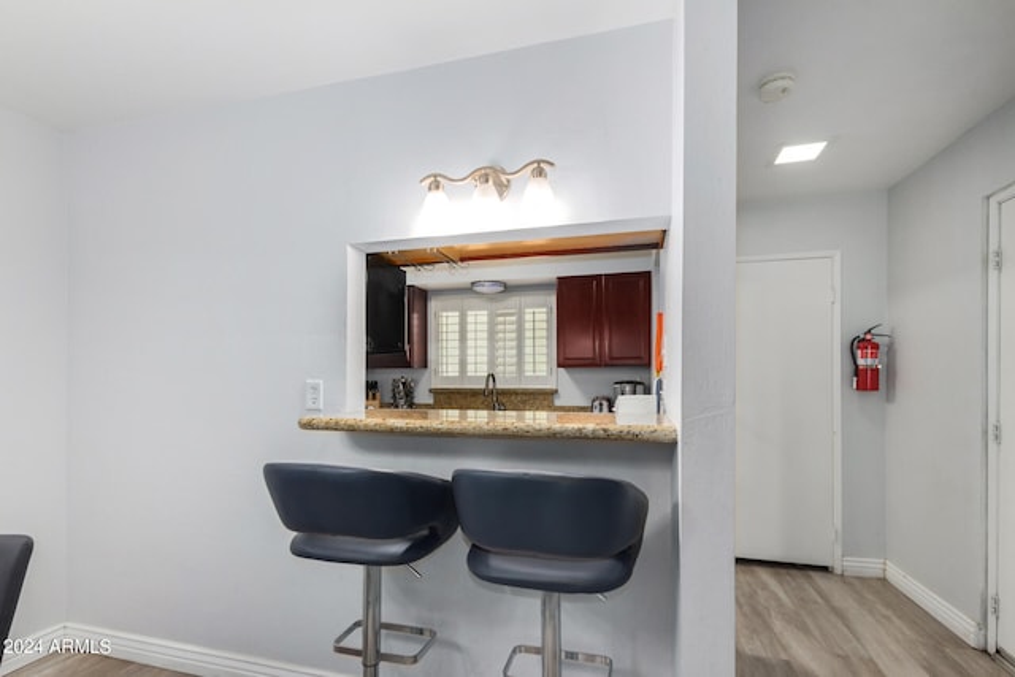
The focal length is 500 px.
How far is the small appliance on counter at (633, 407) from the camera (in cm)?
174.8
